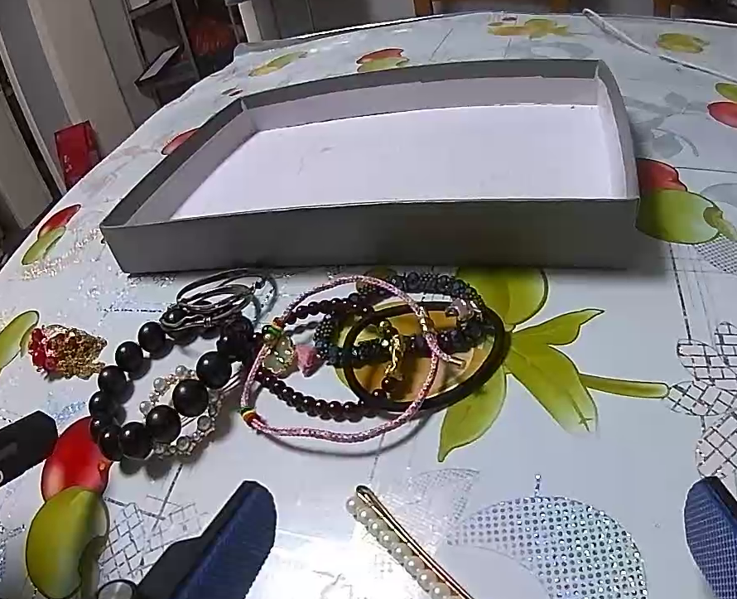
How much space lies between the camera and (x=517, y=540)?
0.130 m

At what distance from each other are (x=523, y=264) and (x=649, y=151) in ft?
0.474

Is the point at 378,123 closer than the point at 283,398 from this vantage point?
No

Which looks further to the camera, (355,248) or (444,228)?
(355,248)

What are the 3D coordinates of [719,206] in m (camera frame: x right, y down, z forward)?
(0.181, -0.054, 0.220)

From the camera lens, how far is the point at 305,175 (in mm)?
331

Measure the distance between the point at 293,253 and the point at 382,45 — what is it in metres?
0.433

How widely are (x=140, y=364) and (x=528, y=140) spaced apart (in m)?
0.256

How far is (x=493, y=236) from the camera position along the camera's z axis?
0.206m

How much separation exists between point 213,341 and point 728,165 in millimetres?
307

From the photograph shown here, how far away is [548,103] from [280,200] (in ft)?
0.652

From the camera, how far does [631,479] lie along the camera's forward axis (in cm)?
13.3

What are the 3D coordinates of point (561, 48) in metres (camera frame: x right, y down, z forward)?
(0.186, -0.266, 0.457)

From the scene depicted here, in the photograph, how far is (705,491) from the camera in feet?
0.303

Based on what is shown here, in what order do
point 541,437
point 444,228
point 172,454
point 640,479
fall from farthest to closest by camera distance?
point 444,228, point 172,454, point 541,437, point 640,479

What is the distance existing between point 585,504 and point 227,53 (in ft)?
9.358

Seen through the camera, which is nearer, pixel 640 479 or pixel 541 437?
pixel 640 479

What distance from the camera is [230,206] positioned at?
32.7cm

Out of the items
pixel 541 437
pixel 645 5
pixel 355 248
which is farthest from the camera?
pixel 645 5

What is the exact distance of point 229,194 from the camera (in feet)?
1.121

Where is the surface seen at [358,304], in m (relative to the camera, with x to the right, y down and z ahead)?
(-0.004, 0.002, 0.216)

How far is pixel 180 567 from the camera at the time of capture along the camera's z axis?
0.260ft

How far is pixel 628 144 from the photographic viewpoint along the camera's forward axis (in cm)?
21.5
